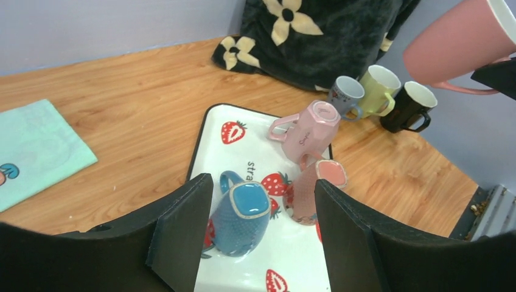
Query: How far is the pink mug at <308, 137> from where the fingertips are?
[A] 47.7 centimeters [B] 32.3 centimeters
Result: [B]
Query: How far away along the pointing direction is the tray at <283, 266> from the gripper fingertips?
[A] 16.9 centimeters [B] 37.1 centimeters [C] 3.5 centimeters [D] 7.7 centimeters
Result: [C]
Query: lateral offset of the tray from the gripper fingers?
[A] 3.2 centimeters to the left [B] 3.2 centimeters to the right
Result: [B]
